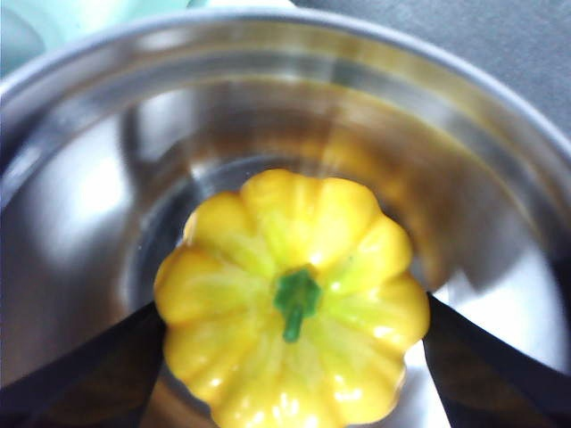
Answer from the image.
| pixel 66,242 distance to camera (inches) | 4.8 |
| 3D distance between pixel 524,72 and pixel 372,294 (inches) | 6.4 |
| pixel 192,354 depth estimate (inches) | 4.1 |
| sensor-to-pixel 372,294 distance (inches) | 4.3 |
| pixel 524,72 observed depth (inches) | 8.0 |
| pixel 222,142 farther than pixel 131,336 by (inches) | 1.5 |
| Euclidean distance pixel 222,142 to pixel 131,336 (inches) | 2.6 |
